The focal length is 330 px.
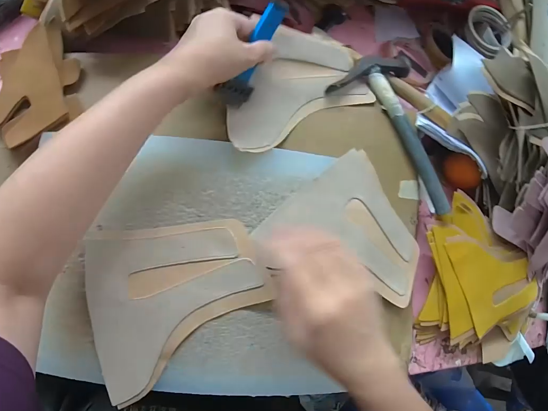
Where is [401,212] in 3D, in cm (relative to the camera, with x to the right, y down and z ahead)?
(15.9, 0.6, 38.6)

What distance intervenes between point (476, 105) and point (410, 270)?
0.261m

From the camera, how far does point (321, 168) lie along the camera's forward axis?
33.4cm

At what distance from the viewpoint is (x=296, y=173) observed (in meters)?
0.332

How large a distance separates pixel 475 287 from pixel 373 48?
1.232ft

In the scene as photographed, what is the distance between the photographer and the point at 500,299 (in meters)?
0.367

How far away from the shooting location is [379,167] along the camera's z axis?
15.15 inches

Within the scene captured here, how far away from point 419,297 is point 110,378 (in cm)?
40.1

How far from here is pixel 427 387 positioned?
55.5 cm

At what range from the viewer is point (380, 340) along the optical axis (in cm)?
23.8

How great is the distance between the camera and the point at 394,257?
0.356 meters

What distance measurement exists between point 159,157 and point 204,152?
0.044 meters

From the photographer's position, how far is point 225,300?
11.68 inches

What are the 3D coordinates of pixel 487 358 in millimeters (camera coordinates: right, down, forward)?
(356, 235, 405)

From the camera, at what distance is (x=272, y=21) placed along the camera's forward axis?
29.7cm

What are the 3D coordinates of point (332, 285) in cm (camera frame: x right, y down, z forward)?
(4.4, 5.9, 23.5)

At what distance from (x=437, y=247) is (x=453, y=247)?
0.078 feet
